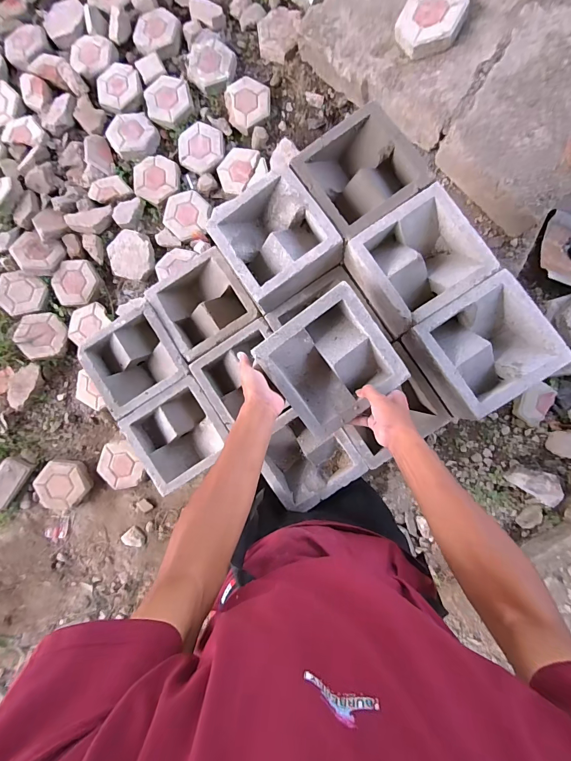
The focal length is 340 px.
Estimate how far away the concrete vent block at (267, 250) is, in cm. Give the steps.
Edges: (245, 189), (309, 285)
True size: about 23.4 cm
Size in pixels = sqrt((309 - 245)^2 + (285 - 189)^2) = 115 px
Depth = focal length * true size / size in pixels = 340 * 23.4 / 115 = 69.2 cm
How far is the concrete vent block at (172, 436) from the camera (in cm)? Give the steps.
Edges: (138, 459), (214, 410)
True size: about 20.6 cm
Size in pixels = sqrt((214 - 138)^2 + (459 - 410)^2) = 90 px
Depth = focal length * true size / size in pixels = 340 * 20.6 / 90 = 77.8 cm
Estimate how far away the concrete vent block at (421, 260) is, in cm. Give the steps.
Edges: (364, 295), (470, 223)
True size: about 24.9 cm
Size in pixels = sqrt((470 - 364)^2 + (295 - 223)^2) = 128 px
Depth = focal length * true size / size in pixels = 340 * 24.9 / 128 = 66.1 cm
